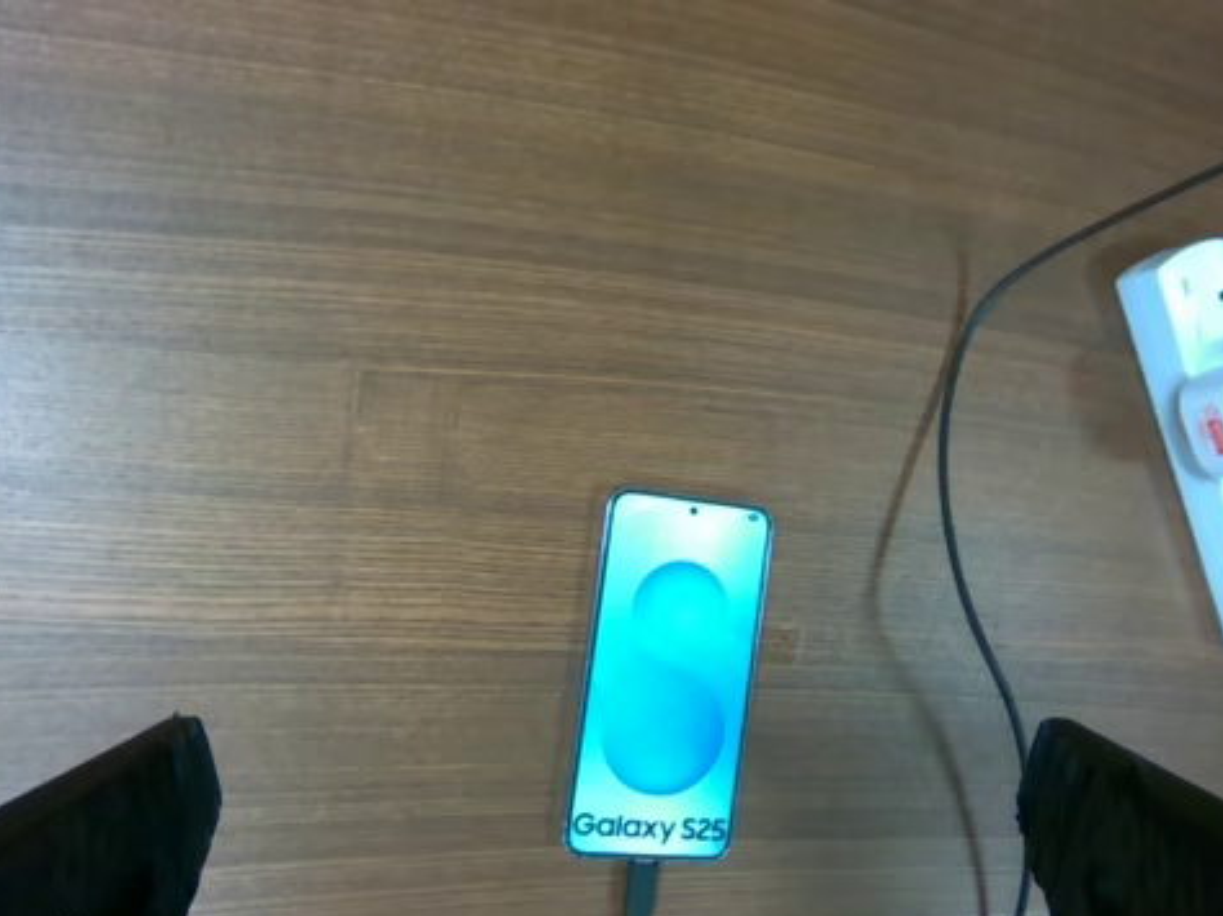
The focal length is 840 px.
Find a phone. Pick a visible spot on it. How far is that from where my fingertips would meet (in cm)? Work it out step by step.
Where the fingertips would meet: at (620, 763), depth ≈ 9.5 cm
Phone: at (687, 545), depth ≈ 34.2 cm
Ahead = object depth − fingertip depth = 34.2 − 9.5 = 24.7 cm
Right of the fingertips ≈ 2.5 cm
Down from the fingertips ≈ -0.2 cm
Distance = √(ahead² + right² + down²) = √(24.7² + 2.5² + (-0.2)²) = 24.8 cm
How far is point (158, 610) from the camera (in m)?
0.298
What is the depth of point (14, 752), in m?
0.286
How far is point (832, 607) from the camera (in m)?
0.367
